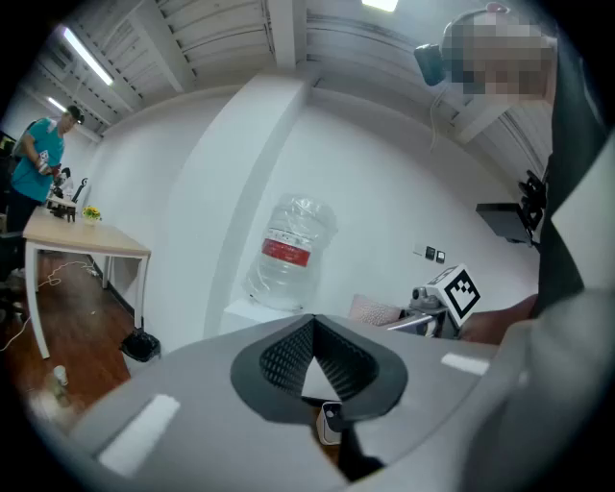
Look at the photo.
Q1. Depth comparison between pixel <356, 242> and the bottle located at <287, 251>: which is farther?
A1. Pixel <356, 242>.

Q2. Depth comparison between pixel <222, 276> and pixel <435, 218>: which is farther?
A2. Pixel <435, 218>.

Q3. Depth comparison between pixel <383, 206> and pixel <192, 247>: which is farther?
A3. Pixel <383, 206>.

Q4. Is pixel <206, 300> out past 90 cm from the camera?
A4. No.

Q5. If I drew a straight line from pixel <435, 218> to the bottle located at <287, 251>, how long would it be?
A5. Approximately 135.2 cm.

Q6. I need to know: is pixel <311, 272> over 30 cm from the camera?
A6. Yes.

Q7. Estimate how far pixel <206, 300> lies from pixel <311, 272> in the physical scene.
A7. Approximately 57.8 cm.

